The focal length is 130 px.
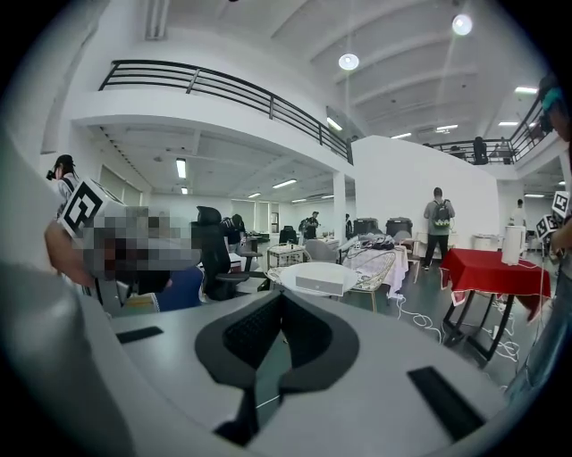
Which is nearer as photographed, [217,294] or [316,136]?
[217,294]

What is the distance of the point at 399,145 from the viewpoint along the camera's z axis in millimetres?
2681

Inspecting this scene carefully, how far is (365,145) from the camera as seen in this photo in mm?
3502

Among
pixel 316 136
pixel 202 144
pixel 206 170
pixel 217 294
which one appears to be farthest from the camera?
pixel 206 170

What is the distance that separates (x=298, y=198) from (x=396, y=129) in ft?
20.157

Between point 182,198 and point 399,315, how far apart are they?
6.764 m

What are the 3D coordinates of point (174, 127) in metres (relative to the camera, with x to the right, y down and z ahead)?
(-1.727, -1.577, 1.487)

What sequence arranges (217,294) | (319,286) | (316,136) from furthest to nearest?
(316,136) > (217,294) > (319,286)

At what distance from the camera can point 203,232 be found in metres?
1.091

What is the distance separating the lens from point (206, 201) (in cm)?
522.1

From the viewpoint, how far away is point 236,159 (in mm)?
3088

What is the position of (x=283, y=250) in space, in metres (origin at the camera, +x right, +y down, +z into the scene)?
(-0.010, 0.426, 2.427)

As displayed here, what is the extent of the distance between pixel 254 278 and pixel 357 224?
2.950m

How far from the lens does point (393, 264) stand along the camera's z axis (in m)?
1.196

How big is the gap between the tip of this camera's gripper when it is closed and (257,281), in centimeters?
109.4

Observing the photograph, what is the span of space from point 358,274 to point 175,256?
1431 millimetres

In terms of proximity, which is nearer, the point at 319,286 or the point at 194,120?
the point at 319,286

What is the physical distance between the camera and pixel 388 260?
1244 mm

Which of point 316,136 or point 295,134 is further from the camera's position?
point 316,136

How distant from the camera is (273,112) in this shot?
2213 millimetres

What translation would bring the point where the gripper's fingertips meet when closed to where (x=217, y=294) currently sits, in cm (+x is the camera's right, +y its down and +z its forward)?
(-51.8, 48.5, 83.3)

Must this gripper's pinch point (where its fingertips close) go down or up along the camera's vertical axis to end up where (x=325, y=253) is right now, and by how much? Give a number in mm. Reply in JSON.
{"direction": "down", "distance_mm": 281}

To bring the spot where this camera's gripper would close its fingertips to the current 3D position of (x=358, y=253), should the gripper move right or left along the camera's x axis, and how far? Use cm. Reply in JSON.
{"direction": "right", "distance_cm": 91.1}

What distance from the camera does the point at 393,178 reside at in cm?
294.8

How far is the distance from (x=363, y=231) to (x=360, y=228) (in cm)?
11.5

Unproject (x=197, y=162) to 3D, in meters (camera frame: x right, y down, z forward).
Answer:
(-2.299, -1.711, 3.055)

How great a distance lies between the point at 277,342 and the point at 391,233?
10.121 ft
